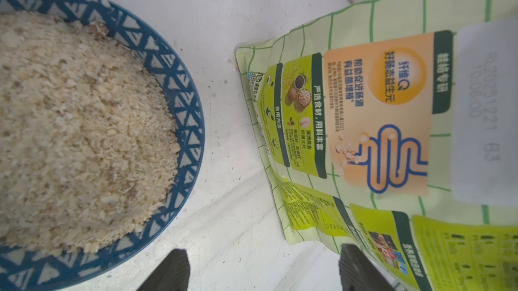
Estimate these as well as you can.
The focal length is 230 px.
In the plane at right angles to the fingers, the tool must move to align with the breakfast bowl at <186, 91> by 1.5 in to the left and 1.8 in up.
Along the tool axis, the breakfast bowl at <186, 91> sits beyond the tool tip by 2.4 in.
Along the tool axis, the pouch at <412, 133> sits beyond the tool tip by 1.2 in.
Lining my fingers up with the pouch at <412, 133> takes a sideways move of 2.9 in to the right.
